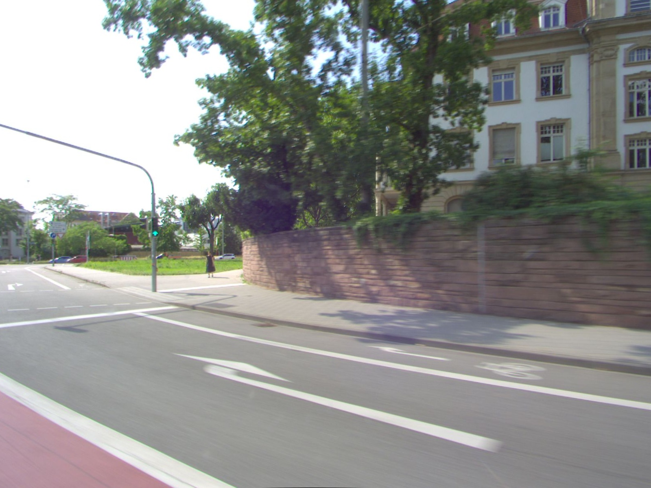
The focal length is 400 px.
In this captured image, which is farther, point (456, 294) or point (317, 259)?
point (317, 259)

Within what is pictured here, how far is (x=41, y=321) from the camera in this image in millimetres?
9070

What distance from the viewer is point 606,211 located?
27.8 feet

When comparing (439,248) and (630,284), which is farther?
(439,248)

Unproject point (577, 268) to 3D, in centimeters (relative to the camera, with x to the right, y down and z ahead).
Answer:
(542, 51, 881)

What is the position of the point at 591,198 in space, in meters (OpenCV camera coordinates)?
(5.90, -0.97, 9.12)

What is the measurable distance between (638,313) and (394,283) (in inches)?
217

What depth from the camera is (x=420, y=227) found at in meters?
11.1

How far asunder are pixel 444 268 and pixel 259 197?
846cm

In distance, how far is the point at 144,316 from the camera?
33.0 feet

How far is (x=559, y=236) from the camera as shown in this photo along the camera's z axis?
9.01 meters

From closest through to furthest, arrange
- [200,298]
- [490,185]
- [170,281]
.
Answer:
1. [490,185]
2. [200,298]
3. [170,281]

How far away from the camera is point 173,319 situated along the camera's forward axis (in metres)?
9.67

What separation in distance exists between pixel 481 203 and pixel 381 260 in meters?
3.16

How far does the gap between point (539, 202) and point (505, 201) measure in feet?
2.43

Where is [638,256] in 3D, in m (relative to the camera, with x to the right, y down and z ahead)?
(6.24, 0.24, 8.21)

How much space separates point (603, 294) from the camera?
28.0 ft

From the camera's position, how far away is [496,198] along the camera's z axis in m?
10.1

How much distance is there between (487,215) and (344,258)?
15.8 ft

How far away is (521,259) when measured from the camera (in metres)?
9.48

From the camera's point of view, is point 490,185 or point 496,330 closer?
point 496,330

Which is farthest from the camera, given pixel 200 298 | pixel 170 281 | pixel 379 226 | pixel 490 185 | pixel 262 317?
pixel 170 281

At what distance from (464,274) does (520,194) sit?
7.47ft
